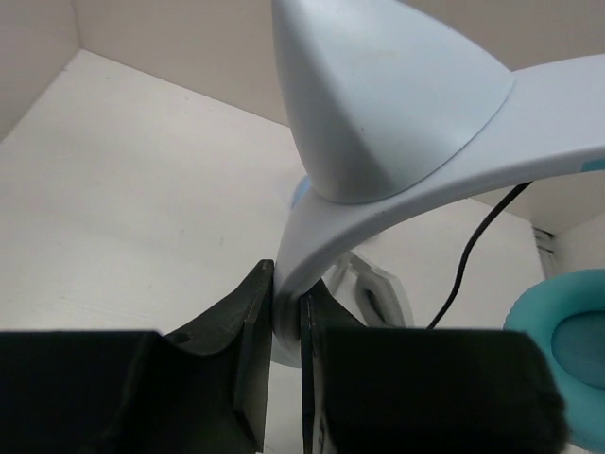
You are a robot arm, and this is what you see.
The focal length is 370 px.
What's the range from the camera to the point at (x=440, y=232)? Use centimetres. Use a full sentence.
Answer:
The point at (x=440, y=232) has a depth from the camera of 80.6 centimetres.
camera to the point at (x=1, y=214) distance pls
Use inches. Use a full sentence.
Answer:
From the lens, the point at (x=1, y=214) is about 20.4 inches away.
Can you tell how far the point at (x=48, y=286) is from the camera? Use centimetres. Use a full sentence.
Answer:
The depth of the point at (x=48, y=286) is 49.5 centimetres.
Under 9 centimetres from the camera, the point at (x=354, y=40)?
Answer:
Yes
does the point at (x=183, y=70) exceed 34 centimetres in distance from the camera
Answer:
Yes
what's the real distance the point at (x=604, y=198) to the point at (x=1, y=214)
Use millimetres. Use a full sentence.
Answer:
The real-world distance between the point at (x=604, y=198) and the point at (x=1, y=214) is approximately 1154 millimetres.
